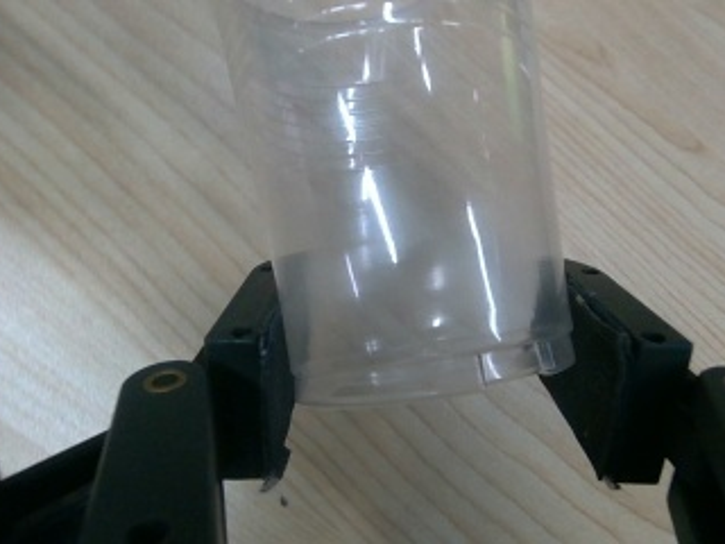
The image puts the cup at (404, 205) at a depth of 7cm.
In the real scene, the surface at (84, 225) and the cup at (404, 205) are separated by 10cm, point to point.
Of the surface at (660, 257) and the surface at (415, 436), the camera is farther from the surface at (660, 257).
distance from the surface at (415, 436) to the surface at (585, 515) is roughly 6cm
The camera is separated from the surface at (402, 159) by 7cm.
Looking at the surface at (288, 400) and the surface at (585, 515), what sits nearer the lens is the surface at (288, 400).
The camera is separated from the surface at (84, 225) by 13cm.
The surface at (540, 506) has a depth from the camera of 15cm.
